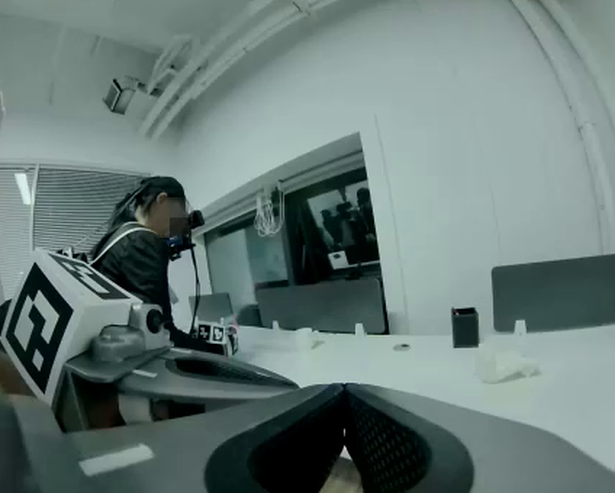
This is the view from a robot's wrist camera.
camera-to-point at column 367, row 264 distance (mm):
1323
the point at column 298, row 181 distance from viewpoint (mm):
1455
the point at column 361, row 309 minus the point at column 211, row 416 depth (mm):
796
3D distance between the point at column 298, row 181 and the point at column 411, row 116 (mm):
797
3D distance between the point at column 197, row 152 and the point at column 211, row 416 (mm):
2269
the point at column 332, row 90/the point at column 197, row 152 closer to camera:
point at column 332, row 90
camera depth of the point at column 411, row 116 (mm):
916
